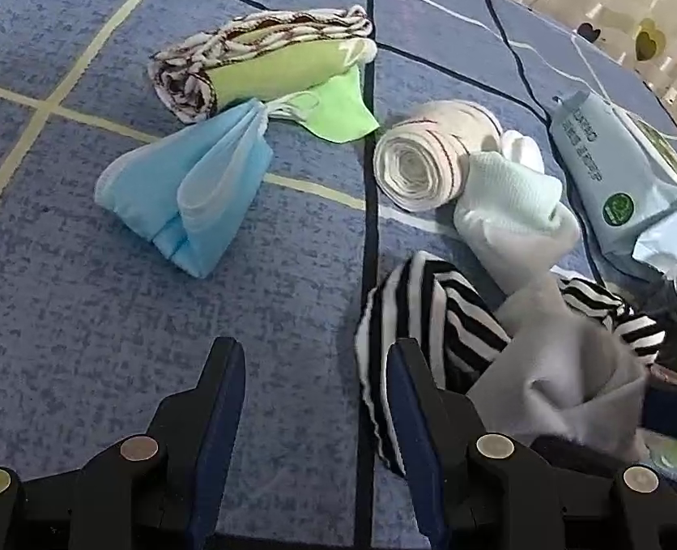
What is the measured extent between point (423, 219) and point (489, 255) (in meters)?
0.044

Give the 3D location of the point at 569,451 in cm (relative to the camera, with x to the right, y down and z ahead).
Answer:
(6.7, 5.2, 12.6)

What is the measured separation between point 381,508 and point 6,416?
12.8 centimetres

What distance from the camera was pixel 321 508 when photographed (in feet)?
0.506

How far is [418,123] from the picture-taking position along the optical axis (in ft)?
0.743

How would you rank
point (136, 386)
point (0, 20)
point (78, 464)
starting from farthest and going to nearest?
point (0, 20), point (136, 386), point (78, 464)

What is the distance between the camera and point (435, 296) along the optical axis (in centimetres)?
18.3

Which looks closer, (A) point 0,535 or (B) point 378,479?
(A) point 0,535

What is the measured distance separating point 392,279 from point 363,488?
0.081 metres

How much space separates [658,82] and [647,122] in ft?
0.899

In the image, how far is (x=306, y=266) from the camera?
0.206 m

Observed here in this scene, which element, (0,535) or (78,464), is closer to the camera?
(0,535)

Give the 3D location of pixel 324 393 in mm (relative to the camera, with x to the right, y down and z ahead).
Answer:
(-5, 43, 179)

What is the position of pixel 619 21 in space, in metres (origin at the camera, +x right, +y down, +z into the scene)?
(0.471, -0.400, 0.645)

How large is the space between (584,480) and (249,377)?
0.121m

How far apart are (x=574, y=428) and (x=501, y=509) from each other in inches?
3.04

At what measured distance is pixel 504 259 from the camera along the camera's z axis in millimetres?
214

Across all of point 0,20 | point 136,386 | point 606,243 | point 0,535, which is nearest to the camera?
point 0,535

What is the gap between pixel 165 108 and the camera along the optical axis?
22.3 centimetres

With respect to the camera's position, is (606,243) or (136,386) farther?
(606,243)

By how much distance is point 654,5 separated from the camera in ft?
2.030

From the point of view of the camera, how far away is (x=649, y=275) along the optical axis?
28.5 centimetres

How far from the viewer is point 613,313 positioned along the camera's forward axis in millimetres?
211
